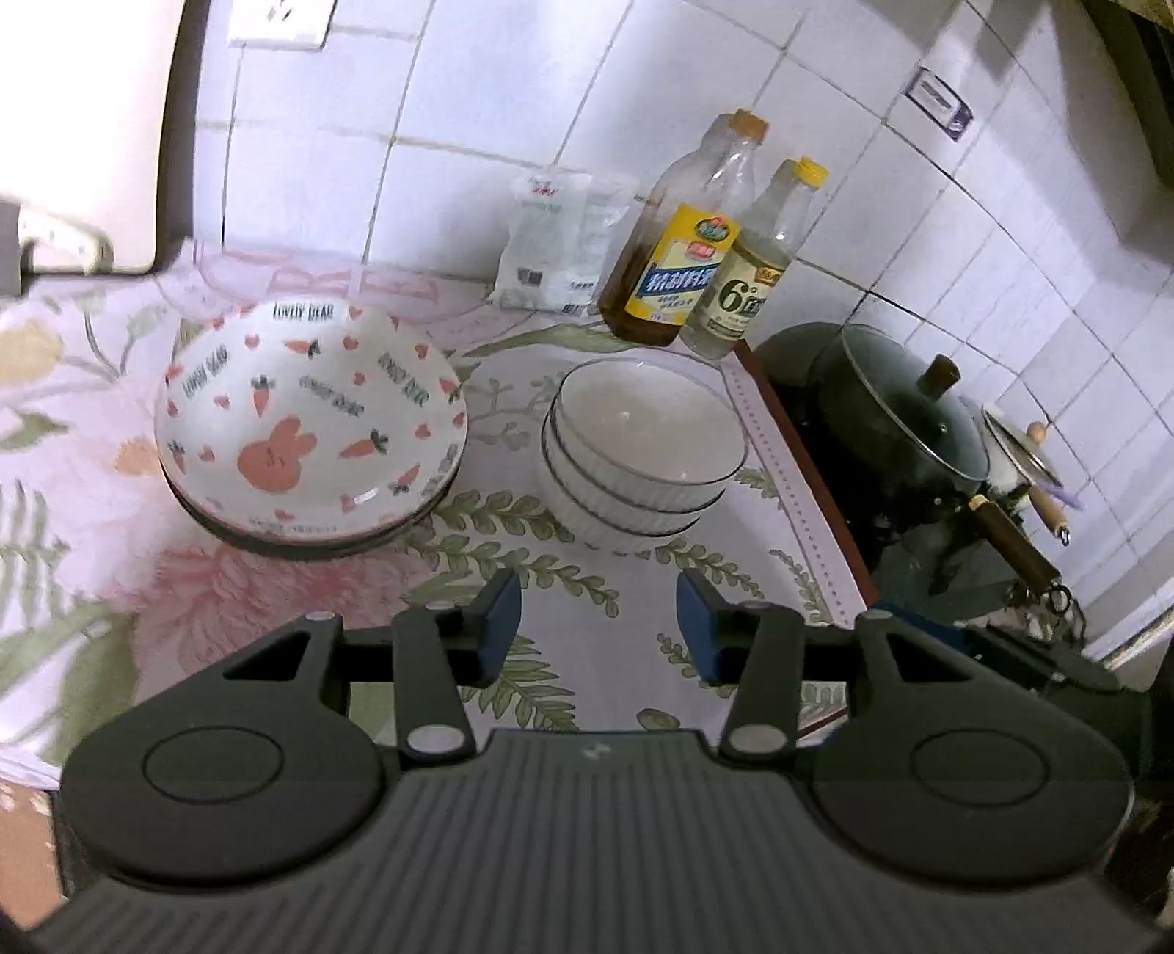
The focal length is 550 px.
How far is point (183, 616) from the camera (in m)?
0.228
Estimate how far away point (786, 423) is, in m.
0.575
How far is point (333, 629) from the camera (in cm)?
8.7
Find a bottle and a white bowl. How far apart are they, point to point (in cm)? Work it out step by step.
Bottle: pixel (764, 249), depth ~ 50.4 cm
White bowl: pixel (650, 432), depth ~ 31.7 cm
Difference in the image plane ~ 24.2 cm
Depth difference = 50.4 - 31.7 = 18.7 cm
Straight-line distance = sqrt(difference in the image plane**2 + depth difference**2) = sqrt(24.2**2 + 18.7**2) = 30.6 cm
